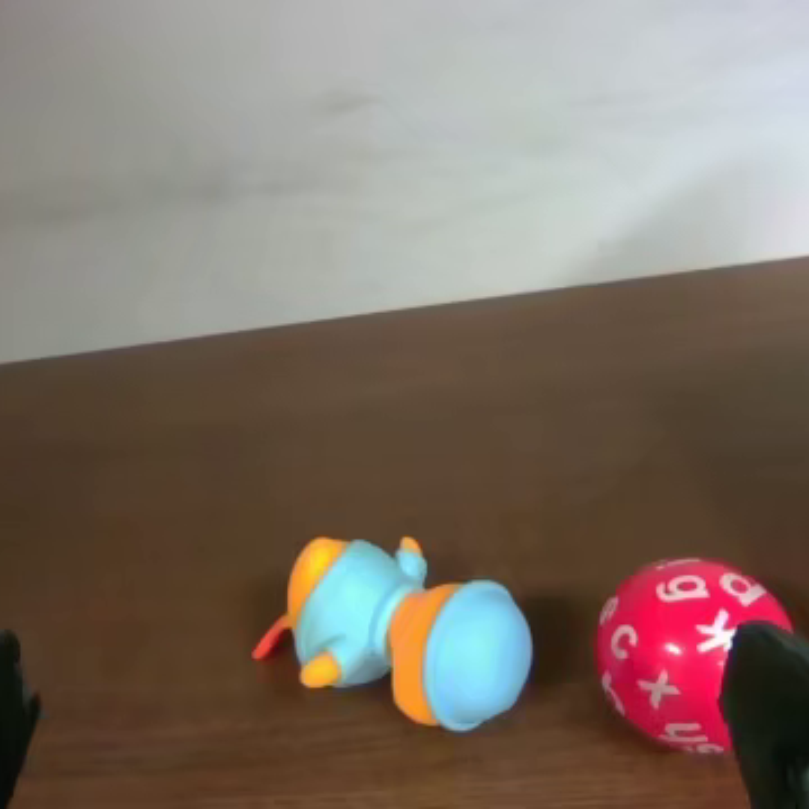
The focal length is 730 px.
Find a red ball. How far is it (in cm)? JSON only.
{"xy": [675, 614], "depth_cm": 23.3}
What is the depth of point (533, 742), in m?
0.266
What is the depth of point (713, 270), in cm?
59.8
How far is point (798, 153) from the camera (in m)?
0.557
